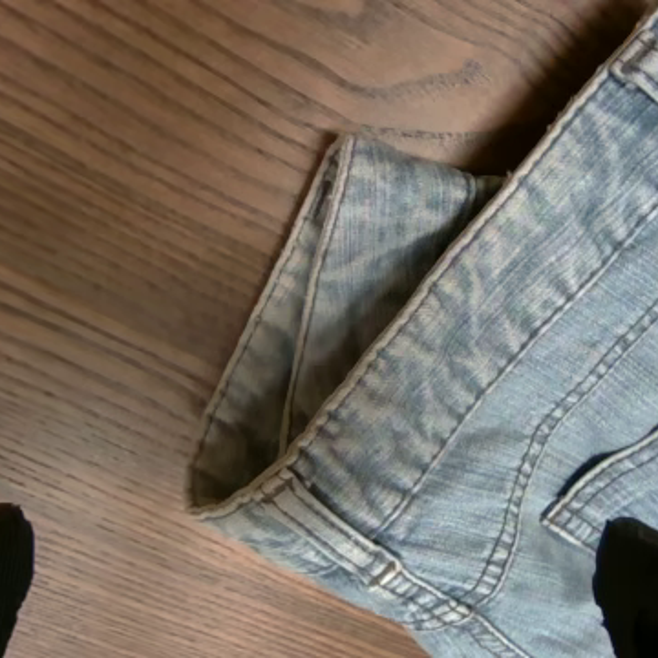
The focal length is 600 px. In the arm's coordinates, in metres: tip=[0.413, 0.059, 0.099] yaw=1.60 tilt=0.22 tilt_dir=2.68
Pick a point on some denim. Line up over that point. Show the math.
Denim: pixel (574, 344)
Going straight down, the gripper lands at: (282, 350)
Gap right in the picture ≈ 0.102 m
Gap up in the picture ≈ 0.001 m
Picture right, in the arm's axes = (cos(yaw), sin(yaw)) = (cos(1.60), sin(1.60)) = (-0.029, 1.000)
Picture up, in the arm's axes = (-sin(yaw), cos(yaw)) = (-1.000, -0.029)
Move = gap right × picture right + gap up × picture up = 0.102 × (-0.029, 1.000) + 0.001 × (-1.000, -0.029) = (-0.004, 0.102) m
Goal = tip + move = (0.413, 0.059) + (-0.004, 0.102) = (0.409, 0.161) m
Length of the move = √((-0.004)² + 0.102²) = 0.102 m
Lined up to begin with (within 0.02 m)? 0.102 ≥ 0.02, so no
